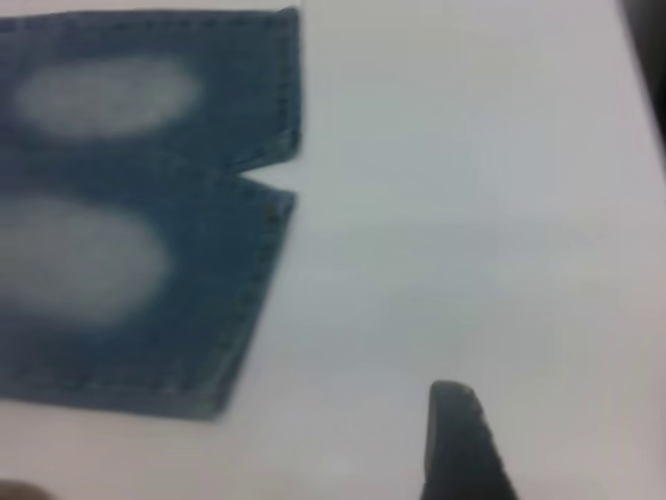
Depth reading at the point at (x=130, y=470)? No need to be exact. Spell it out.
forty-one centimetres
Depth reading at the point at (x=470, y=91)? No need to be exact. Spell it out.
fifty-two centimetres
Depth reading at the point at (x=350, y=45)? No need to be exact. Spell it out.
fifty-six centimetres
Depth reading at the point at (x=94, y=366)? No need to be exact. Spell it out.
forty-four centimetres
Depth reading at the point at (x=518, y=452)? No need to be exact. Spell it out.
thirty-eight centimetres
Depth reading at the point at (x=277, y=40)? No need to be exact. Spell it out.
fifty-eight centimetres
